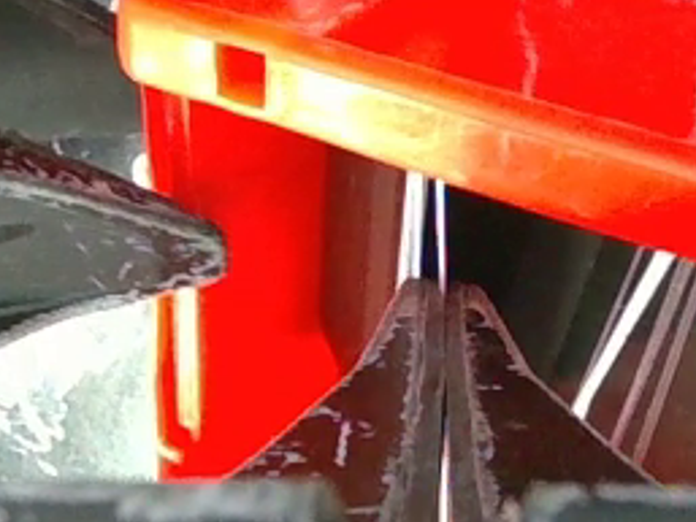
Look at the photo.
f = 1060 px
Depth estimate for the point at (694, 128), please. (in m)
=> 0.116 metres
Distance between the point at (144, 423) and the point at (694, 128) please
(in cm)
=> 21.0 centimetres
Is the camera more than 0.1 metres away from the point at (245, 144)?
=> yes
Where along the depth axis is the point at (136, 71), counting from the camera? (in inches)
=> 5.1 inches
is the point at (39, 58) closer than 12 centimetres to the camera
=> no
